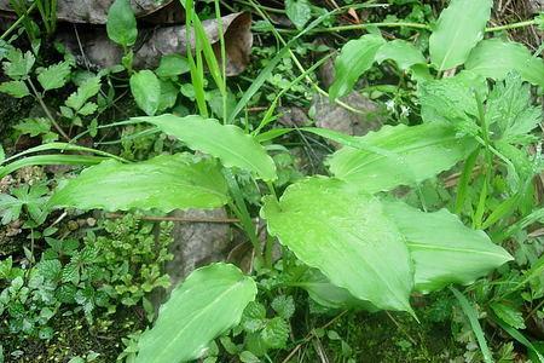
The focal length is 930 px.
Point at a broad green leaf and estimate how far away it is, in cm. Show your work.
Pixel: (145, 185)
Opposite edges: (53, 194), (225, 182)
Size in the image = sqrt((225 - 53)^2 + (194 - 182)^2) = 172 px
True size ≈ 9.8 cm
Distance = focal length * true size / size in the image = 930 * 9.8 / 172 = 53.0 cm
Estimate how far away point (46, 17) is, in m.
0.665
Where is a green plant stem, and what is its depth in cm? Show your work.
Pixel: (403, 24)
Opposite edges: (279, 29), (536, 22)
Size in the image = sqrt((536 - 279)^2 + (29 - 22)^2) = 257 px
True size ≈ 19.6 cm
Distance = focal length * true size / size in the image = 930 * 19.6 / 257 = 70.9 cm
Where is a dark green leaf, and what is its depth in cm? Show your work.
Pixel: (343, 240)
Opposite edges: (284, 192), (410, 291)
Size in the image = sqrt((410 - 284)^2 + (291 - 192)^2) = 160 px
True size ≈ 8.4 cm
Distance = focal length * true size / size in the image = 930 * 8.4 / 160 = 48.8 cm
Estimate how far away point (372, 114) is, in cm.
67.1
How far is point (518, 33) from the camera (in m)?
0.758
